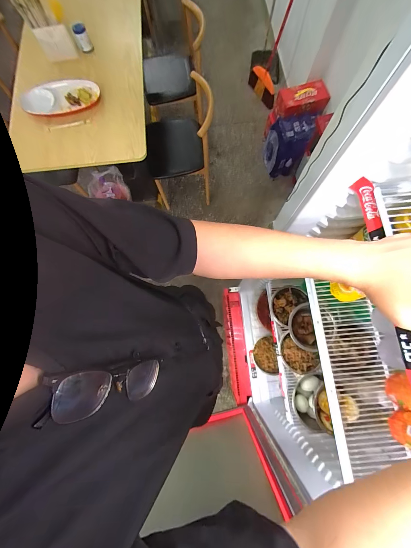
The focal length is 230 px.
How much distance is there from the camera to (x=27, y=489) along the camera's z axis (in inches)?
6.34

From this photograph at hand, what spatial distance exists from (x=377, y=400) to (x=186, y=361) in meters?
0.659

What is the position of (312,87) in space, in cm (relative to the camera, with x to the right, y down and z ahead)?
(63.6, -110.1, 136.2)

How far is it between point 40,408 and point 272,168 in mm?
1734

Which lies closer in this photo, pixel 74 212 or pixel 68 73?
pixel 74 212

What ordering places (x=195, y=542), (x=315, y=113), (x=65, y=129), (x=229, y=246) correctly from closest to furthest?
(x=195, y=542), (x=229, y=246), (x=65, y=129), (x=315, y=113)

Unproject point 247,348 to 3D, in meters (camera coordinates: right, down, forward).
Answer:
(0.199, 0.353, 1.089)

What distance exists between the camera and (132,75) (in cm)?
98.8

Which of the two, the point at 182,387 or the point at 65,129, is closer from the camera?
the point at 182,387

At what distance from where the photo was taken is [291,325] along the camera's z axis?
779 millimetres

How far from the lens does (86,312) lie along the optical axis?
0.251 m

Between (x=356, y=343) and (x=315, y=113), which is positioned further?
(x=315, y=113)

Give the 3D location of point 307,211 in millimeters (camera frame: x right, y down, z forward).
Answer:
(176, -107, 399)

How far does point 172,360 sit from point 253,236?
22.2cm

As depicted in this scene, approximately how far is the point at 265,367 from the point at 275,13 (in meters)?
2.257

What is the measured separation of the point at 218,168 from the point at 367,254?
160.5 cm

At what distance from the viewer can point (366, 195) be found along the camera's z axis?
316mm

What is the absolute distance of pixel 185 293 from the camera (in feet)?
2.015

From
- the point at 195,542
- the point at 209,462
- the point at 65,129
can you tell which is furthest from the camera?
the point at 65,129

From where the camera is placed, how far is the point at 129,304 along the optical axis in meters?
0.310

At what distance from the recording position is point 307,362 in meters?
0.759

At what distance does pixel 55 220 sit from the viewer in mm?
249

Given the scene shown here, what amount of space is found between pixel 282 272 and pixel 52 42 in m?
1.364
